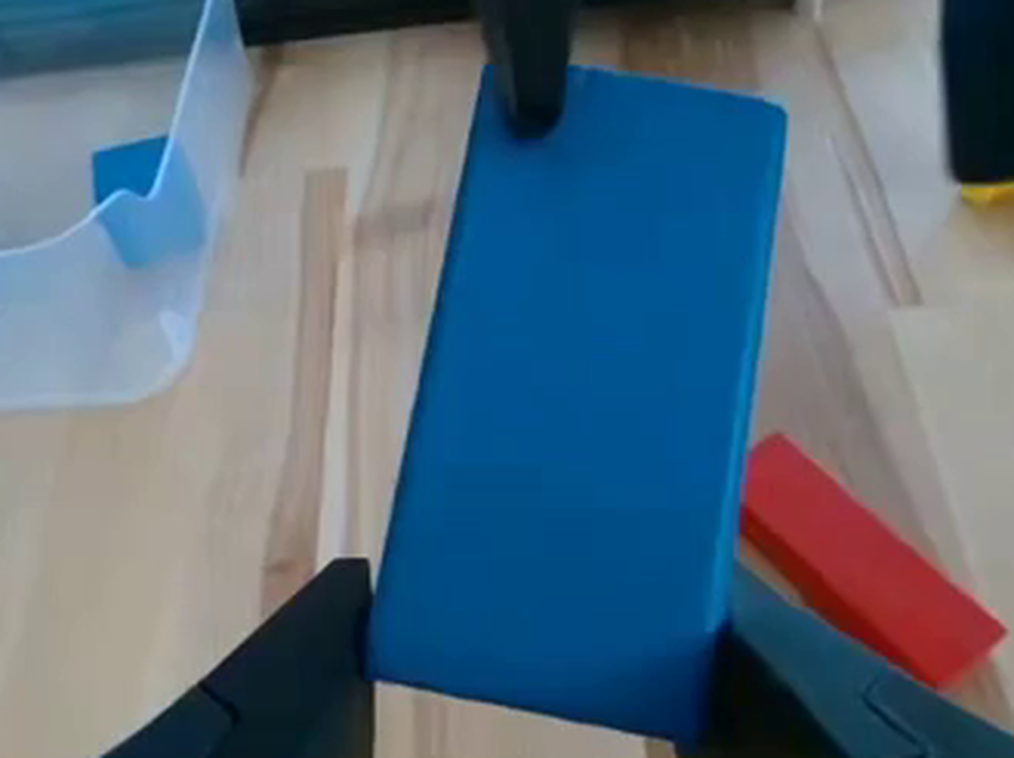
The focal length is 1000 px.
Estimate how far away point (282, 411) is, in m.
0.321
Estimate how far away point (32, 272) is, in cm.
26.9
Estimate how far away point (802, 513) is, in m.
0.261
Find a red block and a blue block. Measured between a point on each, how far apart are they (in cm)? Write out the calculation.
Red block: pixel (858, 571), depth ~ 25.0 cm
Blue block: pixel (562, 531), depth ~ 8.6 cm
Gap across the image ~ 10.2 cm
Depth gap = 25.0 - 8.6 = 16.4 cm
Distance = sqrt(gap across the image**2 + depth gap**2) = sqrt(10.2**2 + 16.4**2) = 19.3 cm
